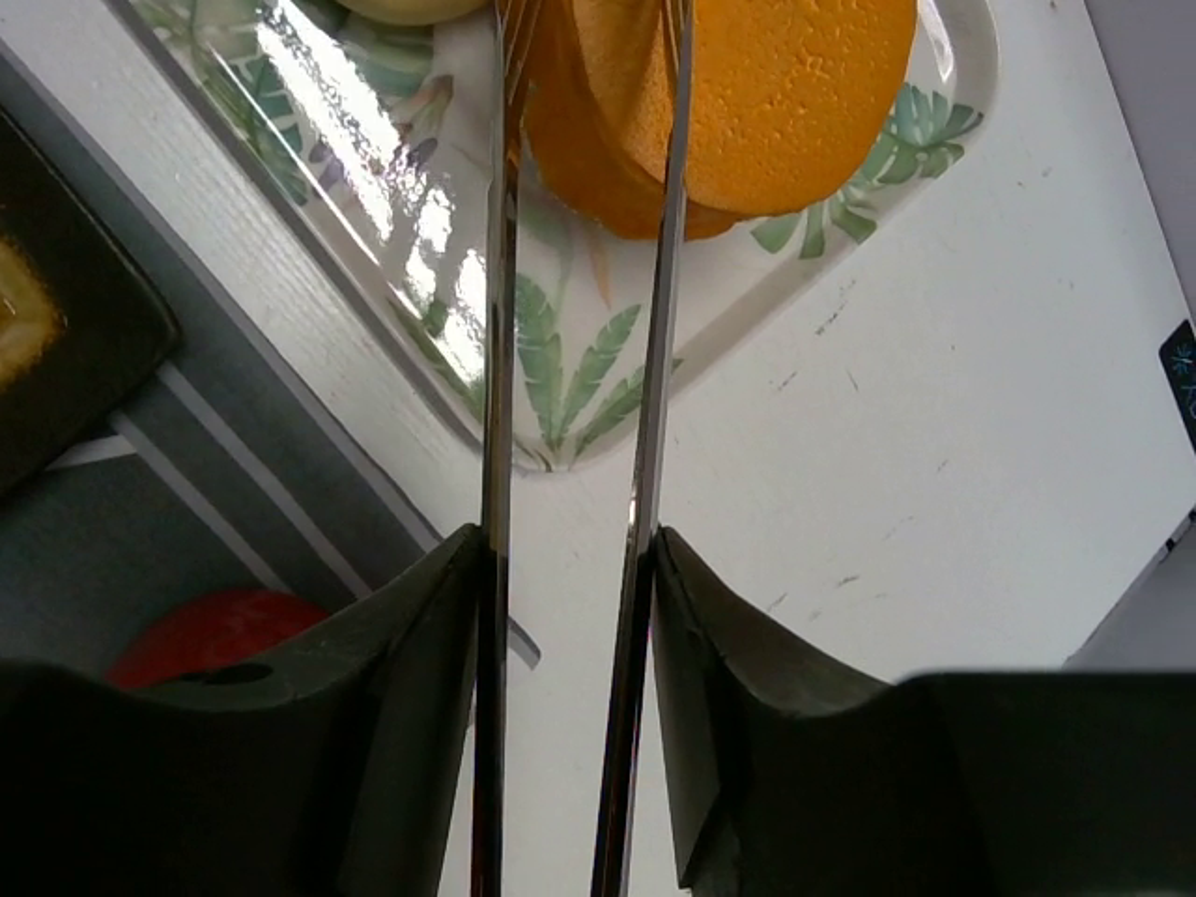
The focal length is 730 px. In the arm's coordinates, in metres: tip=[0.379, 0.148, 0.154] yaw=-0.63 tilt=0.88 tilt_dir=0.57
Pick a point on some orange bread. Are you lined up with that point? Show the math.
Orange bread: at (785, 77)
Spot straight below the gripper: (433, 474)
Offset right in the picture ≈ 0.082 m
Offset up in the picture ≈ 0.122 m
Picture right, in the arm's axes = (cos(yaw), sin(yaw)) = (cos(-0.63), sin(-0.63)) = (0.808, -0.589)
Picture up, in the arm's axes = (-sin(yaw), cos(yaw)) = (0.589, 0.808)
Move = offset right × picture right + offset up × picture up = 0.082 × (0.808, -0.589) + 0.122 × (0.589, 0.808) = (0.138, 0.050) m
Goal = tip + move = (0.379, 0.148) + (0.138, 0.050) = (0.517, 0.198) m
Distance to move = √(0.138² + 0.050²) = 0.147 m
Lined up (within 0.02 m)? 0.147 ≥ 0.02, so no
